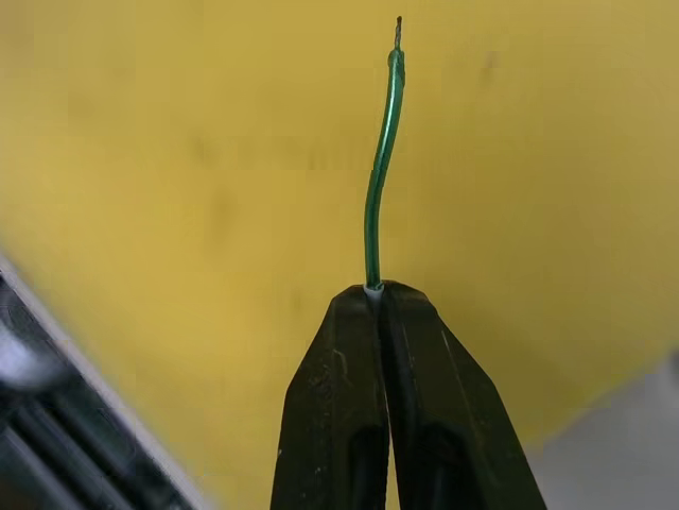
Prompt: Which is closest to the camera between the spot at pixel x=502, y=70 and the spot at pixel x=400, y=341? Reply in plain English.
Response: The closer one is the spot at pixel x=400, y=341.

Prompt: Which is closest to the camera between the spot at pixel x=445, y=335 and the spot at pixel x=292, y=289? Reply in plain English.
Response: The closer one is the spot at pixel x=445, y=335.

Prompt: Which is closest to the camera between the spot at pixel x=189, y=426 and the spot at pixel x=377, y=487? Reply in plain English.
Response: The closer one is the spot at pixel x=377, y=487.

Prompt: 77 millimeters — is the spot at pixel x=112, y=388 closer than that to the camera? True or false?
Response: False

